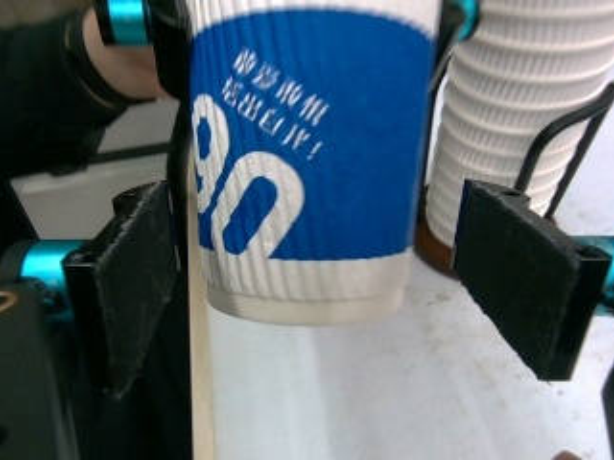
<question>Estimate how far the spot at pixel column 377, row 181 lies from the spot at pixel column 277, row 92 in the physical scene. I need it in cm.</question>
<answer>3.2</answer>
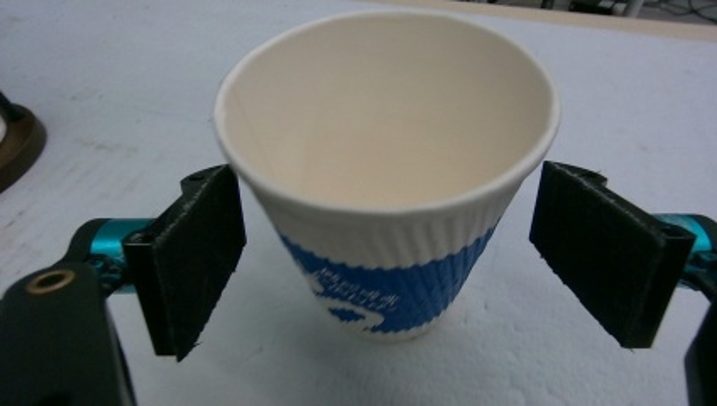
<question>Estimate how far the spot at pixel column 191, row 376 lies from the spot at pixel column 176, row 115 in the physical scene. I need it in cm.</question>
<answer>17.2</answer>
